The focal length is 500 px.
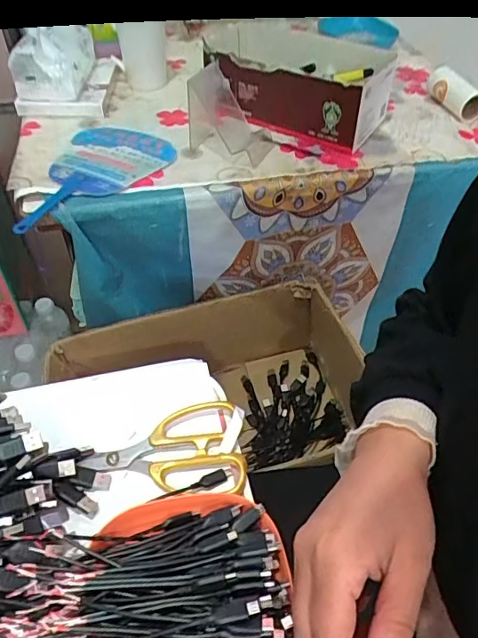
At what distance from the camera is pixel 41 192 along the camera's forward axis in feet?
2.023

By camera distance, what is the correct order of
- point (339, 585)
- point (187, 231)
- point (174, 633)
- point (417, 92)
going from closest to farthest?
point (339, 585)
point (174, 633)
point (187, 231)
point (417, 92)

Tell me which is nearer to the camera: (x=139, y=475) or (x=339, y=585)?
(x=339, y=585)

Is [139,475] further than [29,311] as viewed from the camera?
No

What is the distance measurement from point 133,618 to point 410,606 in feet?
0.530

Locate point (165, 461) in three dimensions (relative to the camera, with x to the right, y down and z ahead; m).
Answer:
(-0.061, 0.118, 0.412)

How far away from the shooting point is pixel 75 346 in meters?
0.760

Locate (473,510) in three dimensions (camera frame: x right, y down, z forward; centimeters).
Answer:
(13.1, 10.8, 27.9)

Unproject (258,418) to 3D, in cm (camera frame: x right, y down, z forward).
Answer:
(3.3, 16.4, 81.8)

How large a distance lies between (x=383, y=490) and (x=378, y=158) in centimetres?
54.3

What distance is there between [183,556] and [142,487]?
0.299 feet

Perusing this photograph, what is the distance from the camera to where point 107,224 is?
25.06 inches

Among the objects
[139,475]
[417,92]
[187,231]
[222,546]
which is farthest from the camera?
[417,92]

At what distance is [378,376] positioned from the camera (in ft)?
1.223

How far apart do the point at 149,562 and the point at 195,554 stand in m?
0.030

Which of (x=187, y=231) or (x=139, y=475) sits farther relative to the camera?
(x=187, y=231)

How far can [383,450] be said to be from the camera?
1.013 feet

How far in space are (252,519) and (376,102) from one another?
23.41 inches

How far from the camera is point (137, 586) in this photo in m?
0.312

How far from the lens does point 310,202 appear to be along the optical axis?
2.263 ft

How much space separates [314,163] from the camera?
0.690m

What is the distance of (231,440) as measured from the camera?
16.71 inches

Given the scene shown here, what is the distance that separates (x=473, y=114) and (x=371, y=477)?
0.686 m
